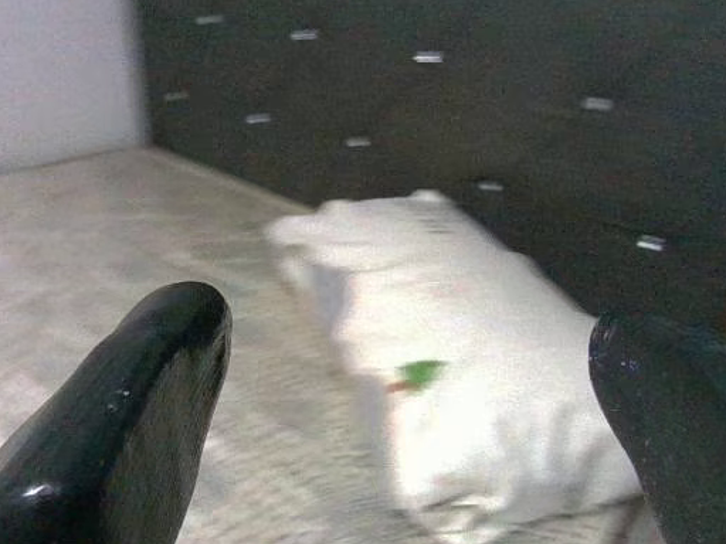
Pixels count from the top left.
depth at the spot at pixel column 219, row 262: 94 cm.
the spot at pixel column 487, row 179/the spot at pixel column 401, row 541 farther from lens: The spot at pixel column 487, row 179.
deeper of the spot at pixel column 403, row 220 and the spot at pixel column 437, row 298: The spot at pixel column 403, row 220.
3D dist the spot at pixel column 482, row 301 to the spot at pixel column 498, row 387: 14 cm.
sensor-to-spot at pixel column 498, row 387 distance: 58 cm.
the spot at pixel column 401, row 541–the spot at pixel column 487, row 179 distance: 64 cm.
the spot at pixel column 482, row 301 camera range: 69 cm.
